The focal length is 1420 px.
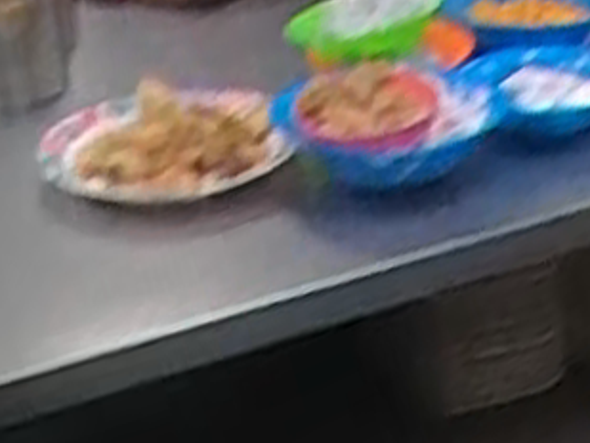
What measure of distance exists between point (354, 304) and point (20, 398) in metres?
0.282

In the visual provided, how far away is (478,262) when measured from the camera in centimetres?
123.8

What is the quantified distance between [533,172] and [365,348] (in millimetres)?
264

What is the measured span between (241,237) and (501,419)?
38.9 centimetres

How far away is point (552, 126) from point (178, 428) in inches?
17.71

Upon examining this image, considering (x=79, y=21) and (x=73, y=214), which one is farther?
(x=79, y=21)

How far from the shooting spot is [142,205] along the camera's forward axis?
1.267 metres

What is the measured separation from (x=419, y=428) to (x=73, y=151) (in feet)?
1.515

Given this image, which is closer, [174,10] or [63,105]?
[63,105]

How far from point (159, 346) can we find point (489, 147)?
37.5 centimetres

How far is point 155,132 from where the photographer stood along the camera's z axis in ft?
4.286

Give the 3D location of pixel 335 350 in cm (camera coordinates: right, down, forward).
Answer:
(4.0, 12.8, 140.5)

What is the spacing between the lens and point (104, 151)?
52.17 inches

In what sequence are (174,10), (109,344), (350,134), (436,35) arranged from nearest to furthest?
(109,344), (350,134), (436,35), (174,10)

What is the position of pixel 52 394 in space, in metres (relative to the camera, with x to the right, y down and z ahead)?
(-0.179, 0.128, 1.062)

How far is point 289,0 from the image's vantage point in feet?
6.616

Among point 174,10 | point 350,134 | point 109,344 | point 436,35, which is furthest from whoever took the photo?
point 174,10

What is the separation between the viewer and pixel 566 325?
4.888 feet

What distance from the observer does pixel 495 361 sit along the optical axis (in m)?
1.477

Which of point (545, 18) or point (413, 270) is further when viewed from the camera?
point (545, 18)

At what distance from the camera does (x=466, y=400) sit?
58.01 inches

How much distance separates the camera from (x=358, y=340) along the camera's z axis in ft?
4.580

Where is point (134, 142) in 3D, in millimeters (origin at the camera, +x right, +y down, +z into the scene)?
(-146, -72, 1311)
